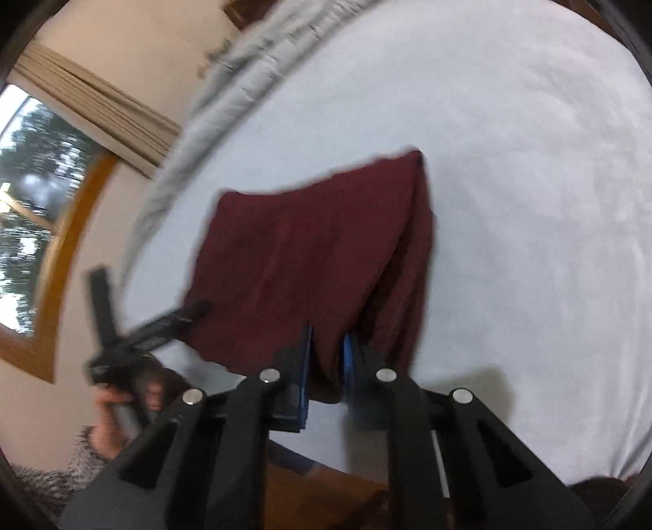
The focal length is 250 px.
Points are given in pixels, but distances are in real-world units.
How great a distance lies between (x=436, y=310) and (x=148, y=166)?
5.321 ft

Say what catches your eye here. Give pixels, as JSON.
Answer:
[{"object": "curtain", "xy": [82, 102]}, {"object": "pants", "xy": [309, 244]}]

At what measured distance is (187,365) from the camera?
1.197ft

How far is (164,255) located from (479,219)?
0.716m

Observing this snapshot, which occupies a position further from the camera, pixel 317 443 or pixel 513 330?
pixel 317 443

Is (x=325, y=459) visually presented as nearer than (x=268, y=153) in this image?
Yes

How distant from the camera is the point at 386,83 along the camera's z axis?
35.8 centimetres

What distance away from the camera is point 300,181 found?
37.3cm

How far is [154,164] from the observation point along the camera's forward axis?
1.142m

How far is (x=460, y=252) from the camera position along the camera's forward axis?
188mm

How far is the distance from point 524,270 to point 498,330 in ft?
0.167

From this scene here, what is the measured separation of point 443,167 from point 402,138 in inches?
3.37

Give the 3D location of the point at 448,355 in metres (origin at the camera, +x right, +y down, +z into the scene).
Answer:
(0.092, 0.066, 0.165)

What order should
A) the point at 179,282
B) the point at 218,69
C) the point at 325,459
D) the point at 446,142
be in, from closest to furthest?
the point at 325,459, the point at 446,142, the point at 179,282, the point at 218,69

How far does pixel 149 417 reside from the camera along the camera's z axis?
191mm

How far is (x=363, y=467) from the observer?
170 millimetres

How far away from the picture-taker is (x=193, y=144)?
68.4 centimetres

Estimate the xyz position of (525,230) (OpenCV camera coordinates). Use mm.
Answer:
(163, -31, 155)
